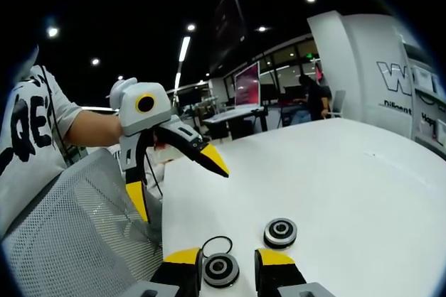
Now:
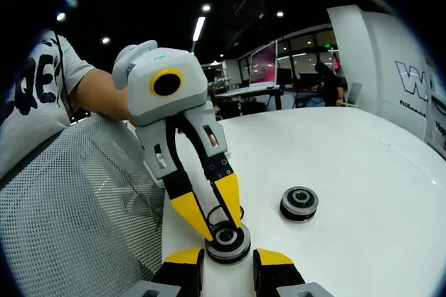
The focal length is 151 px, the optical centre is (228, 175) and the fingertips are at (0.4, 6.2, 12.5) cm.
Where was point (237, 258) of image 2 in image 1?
[229, 283]
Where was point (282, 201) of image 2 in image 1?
[264, 233]
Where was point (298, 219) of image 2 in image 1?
[280, 247]
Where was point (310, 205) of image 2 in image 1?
[290, 234]
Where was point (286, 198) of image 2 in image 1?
[268, 231]
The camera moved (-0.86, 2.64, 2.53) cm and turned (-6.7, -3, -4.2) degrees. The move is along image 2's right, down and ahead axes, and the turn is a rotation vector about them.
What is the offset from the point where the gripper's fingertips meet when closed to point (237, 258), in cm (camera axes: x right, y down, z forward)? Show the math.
Same point in image 1: (229, 283)
Lens distortion: too large to triangulate
Estimated depth: about 11.6 cm
Right of the camera: about 0.8 cm
Down from the camera: about 7.2 cm
From the fingertips = (right, down, depth) - fingertips = (0.8, 7.2, 11.6) - (0.4, 6.2, 12.5) = (0.4, 1.0, -0.9) cm
Would the fingertips close on that exact spot? yes
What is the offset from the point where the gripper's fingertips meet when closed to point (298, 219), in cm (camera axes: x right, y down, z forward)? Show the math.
Same point in image 1: (280, 247)
Lens distortion: too large to triangulate
Estimated depth: about 14.1 cm
Right of the camera: about 7.3 cm
Down from the camera: about 4.6 cm
From the fingertips = (right, down, depth) - fingertips = (7.3, 4.6, 14.1) - (0.4, 6.2, 12.5) = (6.9, -1.6, 1.6) cm
Would the fingertips close on that exact spot? no
